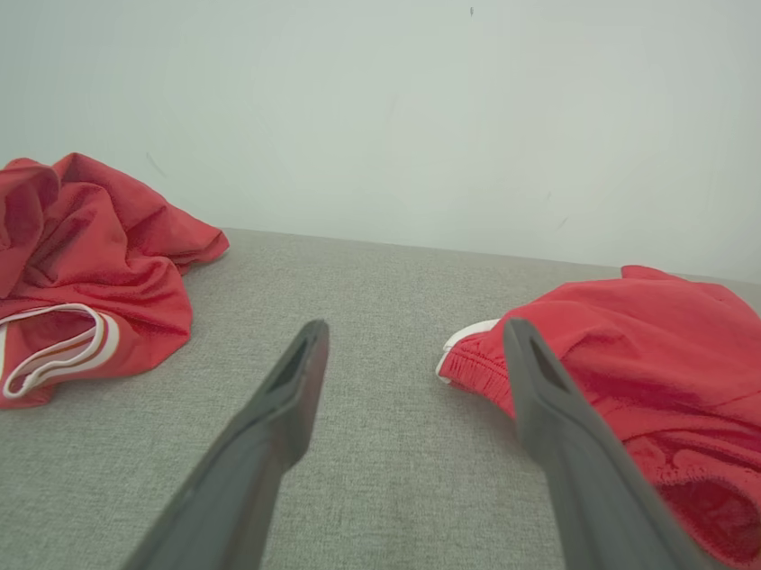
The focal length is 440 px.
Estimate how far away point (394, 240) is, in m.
0.64
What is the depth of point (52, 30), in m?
0.51
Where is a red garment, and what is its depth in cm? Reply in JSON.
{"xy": [28, 258], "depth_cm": 22.7}
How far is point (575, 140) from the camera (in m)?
0.58
